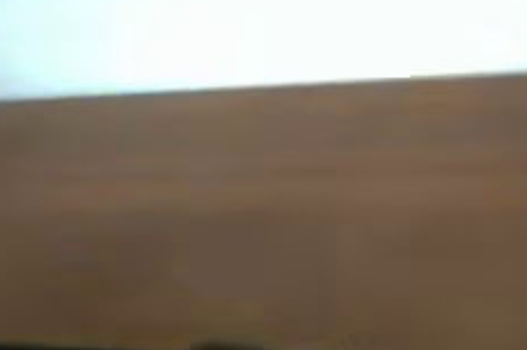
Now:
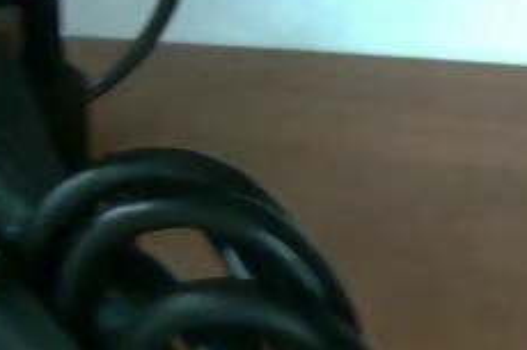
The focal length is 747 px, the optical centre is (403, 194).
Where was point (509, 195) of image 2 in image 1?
[199, 238]
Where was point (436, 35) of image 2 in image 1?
[99, 68]
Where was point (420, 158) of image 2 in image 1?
[97, 212]
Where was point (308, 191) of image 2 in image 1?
out of view
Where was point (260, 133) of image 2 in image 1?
out of view
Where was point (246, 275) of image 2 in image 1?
on the gripper
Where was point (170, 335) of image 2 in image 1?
on the gripper
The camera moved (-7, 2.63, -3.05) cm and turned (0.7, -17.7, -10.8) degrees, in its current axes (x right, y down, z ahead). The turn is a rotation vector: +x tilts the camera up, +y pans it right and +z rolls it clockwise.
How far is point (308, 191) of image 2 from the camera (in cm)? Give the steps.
Same point in image 1: out of view, so can't triangulate
Depth ~ 69.6 cm
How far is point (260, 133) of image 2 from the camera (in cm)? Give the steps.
Same point in image 1: out of view, so can't triangulate
Depth ~ 78.4 cm
